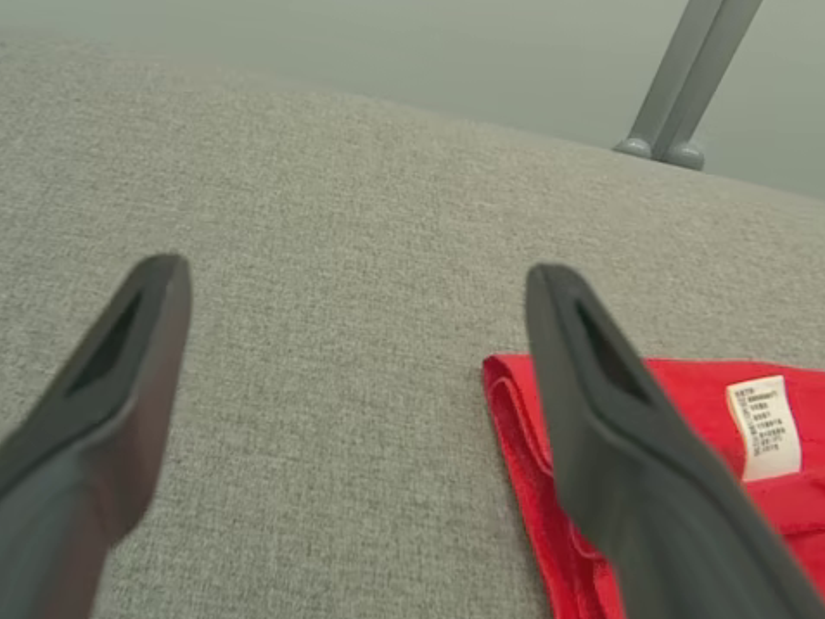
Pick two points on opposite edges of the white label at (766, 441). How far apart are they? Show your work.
Physical size ≈ 3.5 cm
Opposite edges: (756, 381), (773, 476)
Size in the image = √((773 - 756)² + (476 - 381)²) = 97 px
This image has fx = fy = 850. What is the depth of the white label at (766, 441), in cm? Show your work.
Depth = focal length · physical size / size in the image = 850 · 3.5 / 97 = 30.7 cm
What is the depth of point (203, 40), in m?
0.787
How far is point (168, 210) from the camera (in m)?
0.354
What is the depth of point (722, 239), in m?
0.426
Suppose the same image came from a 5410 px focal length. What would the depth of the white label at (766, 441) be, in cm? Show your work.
Depth = focal length · physical size / size in the image = 5410 · 3.5 / 97 = 195.2 cm
